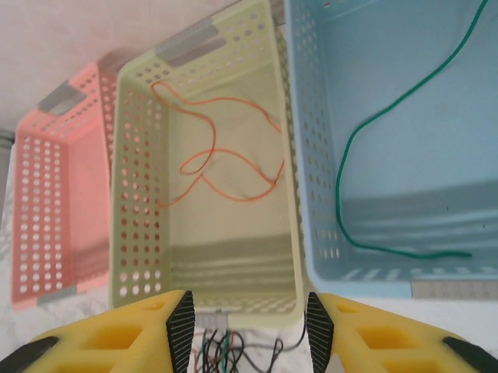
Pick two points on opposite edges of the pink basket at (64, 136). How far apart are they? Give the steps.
Real span ≈ 29.5 cm
Edges: (58, 298), (67, 81)
Span in the image = √((67 − 58)² + (298 − 81)²) = 217 px
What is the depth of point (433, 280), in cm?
18.0
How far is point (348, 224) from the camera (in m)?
0.29
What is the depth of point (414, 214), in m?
0.26
